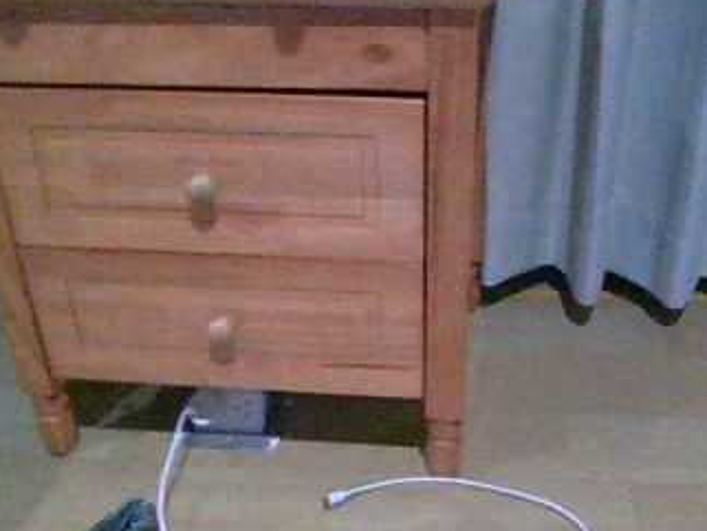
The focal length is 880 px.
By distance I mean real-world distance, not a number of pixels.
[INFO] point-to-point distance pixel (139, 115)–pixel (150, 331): 8 inches.
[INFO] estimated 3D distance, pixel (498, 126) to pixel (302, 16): 13 inches.
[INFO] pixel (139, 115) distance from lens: 30 inches.
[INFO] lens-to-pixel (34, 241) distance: 33 inches.
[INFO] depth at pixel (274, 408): 41 inches.
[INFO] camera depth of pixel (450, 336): 32 inches.
